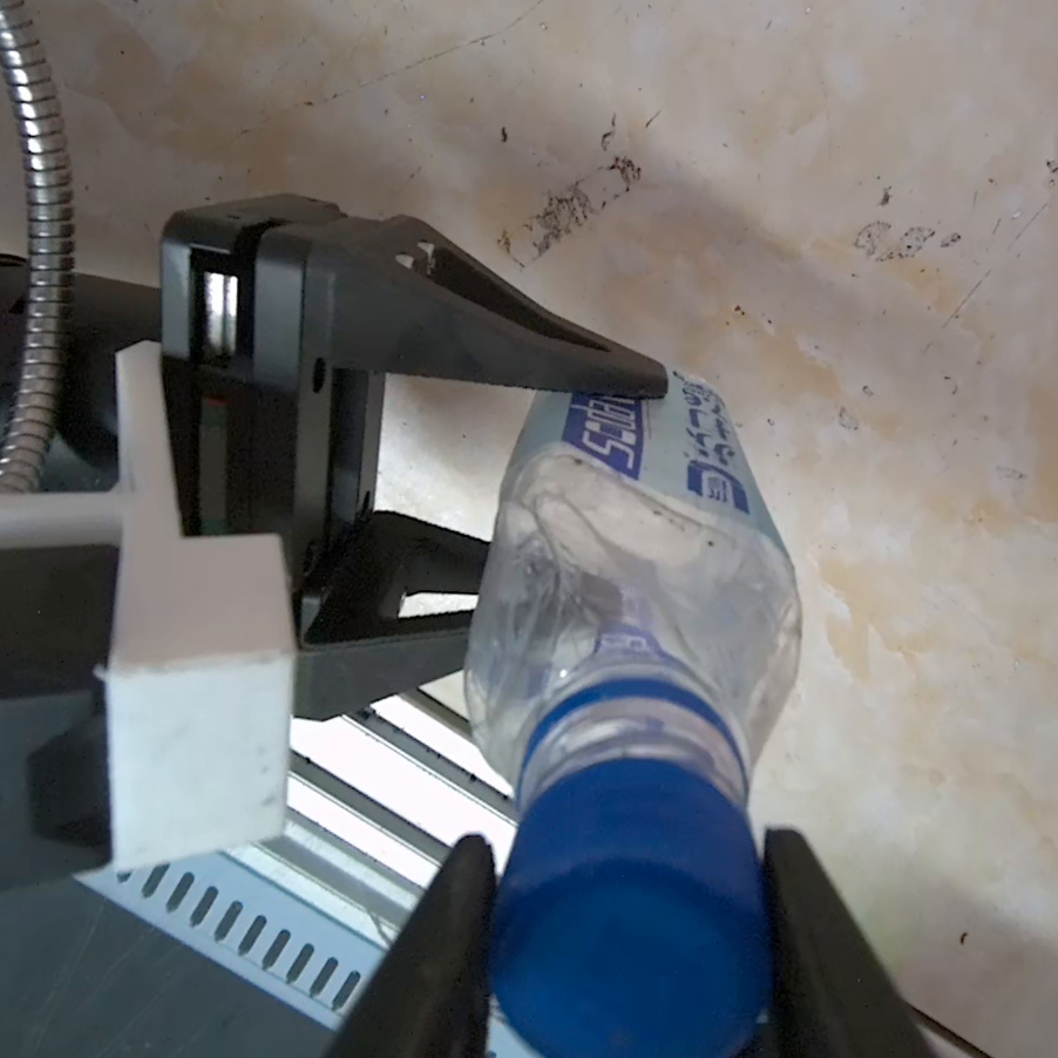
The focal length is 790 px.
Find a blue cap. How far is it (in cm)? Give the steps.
Location: (633, 926)
Endpoints: (493, 923), (767, 923)
Apparent span = 767 - 493 = 274 px
Physical span: about 2.7 cm
Distance from the camera = focal length * physical span / apparent span = 790 * 2.7 / 274 = 7.8 cm
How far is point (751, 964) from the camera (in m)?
0.08
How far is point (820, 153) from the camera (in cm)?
29.5
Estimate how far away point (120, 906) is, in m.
0.32
